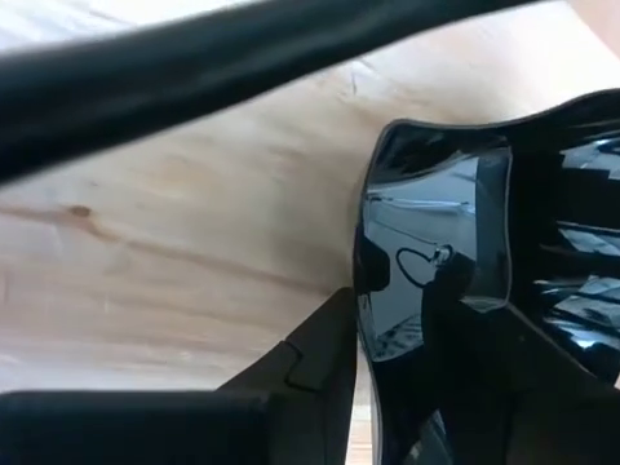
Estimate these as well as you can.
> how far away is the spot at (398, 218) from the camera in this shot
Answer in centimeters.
Roughly 10.5cm.
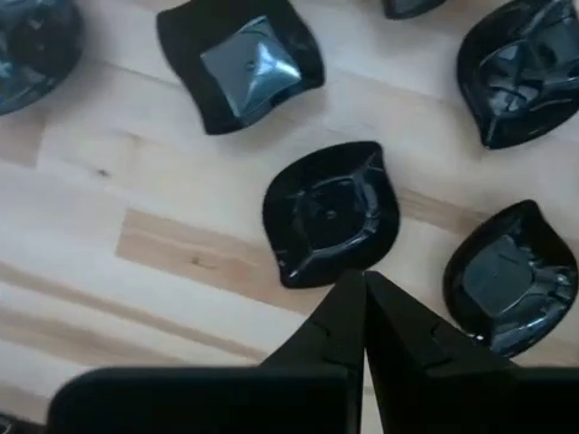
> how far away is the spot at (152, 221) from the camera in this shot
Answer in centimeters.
Roughly 30.4cm.
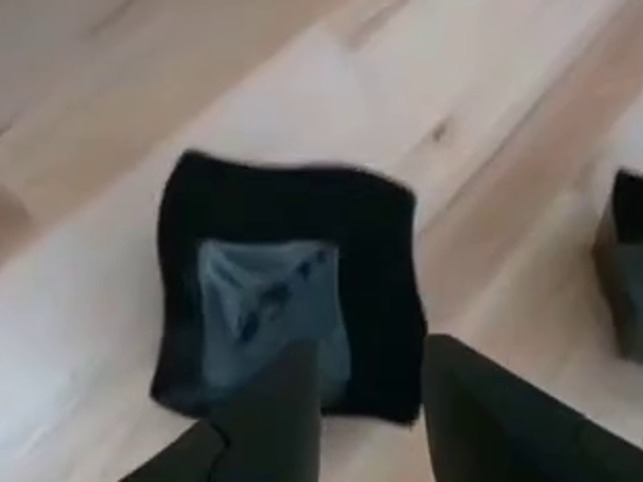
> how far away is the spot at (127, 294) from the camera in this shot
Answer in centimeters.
Roughly 23.5cm.
